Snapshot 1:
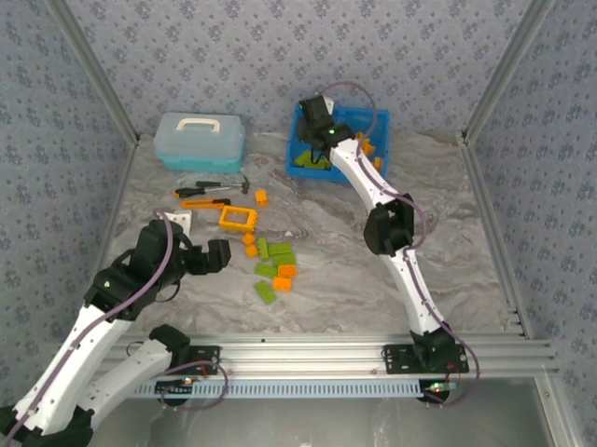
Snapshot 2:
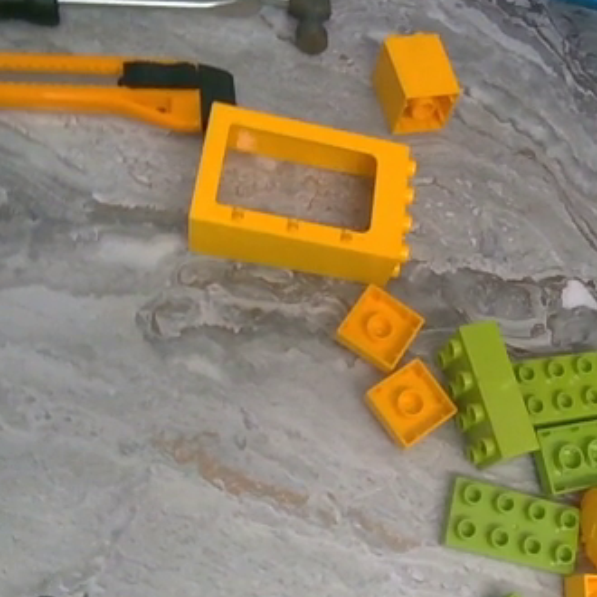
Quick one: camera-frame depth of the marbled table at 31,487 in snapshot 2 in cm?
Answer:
Approx. 28.9 cm
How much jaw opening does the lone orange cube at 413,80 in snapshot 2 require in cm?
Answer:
Approx. 4.5 cm
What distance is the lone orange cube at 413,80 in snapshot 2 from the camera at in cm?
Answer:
Approx. 36.5 cm
